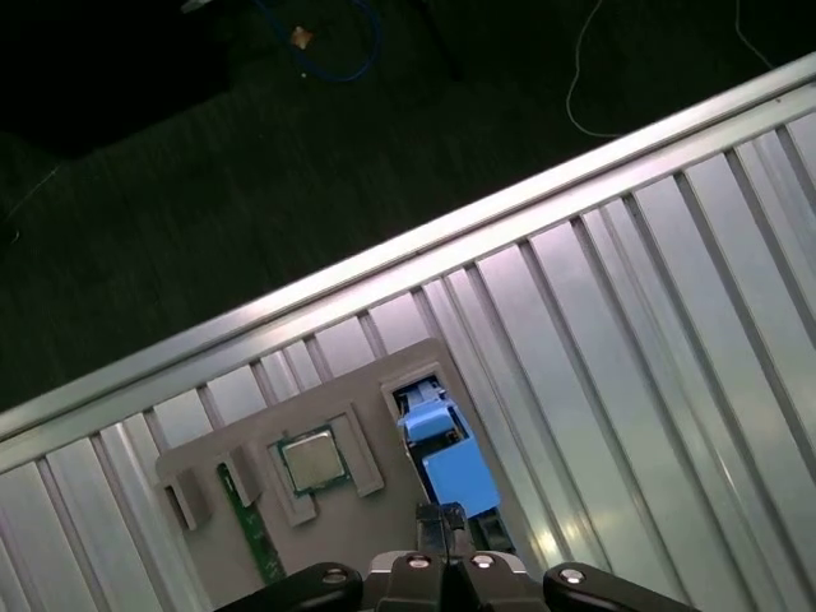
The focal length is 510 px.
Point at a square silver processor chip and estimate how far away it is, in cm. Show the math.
Location: (313, 459)
Endpoints: (288, 470), (338, 453)
Apparent size = sqrt((338 - 288)**2 + (470 - 453)**2) = 53 px
True size ~ 3.3 cm
Distance from the camera = focal length * true size / apparent size = 510 * 3.3 / 53 = 31.8 cm
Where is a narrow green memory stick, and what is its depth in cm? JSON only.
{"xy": [268, 561], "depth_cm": 31.2}
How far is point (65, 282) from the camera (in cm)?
112.6
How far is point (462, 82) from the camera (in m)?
1.159
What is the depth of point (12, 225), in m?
1.131
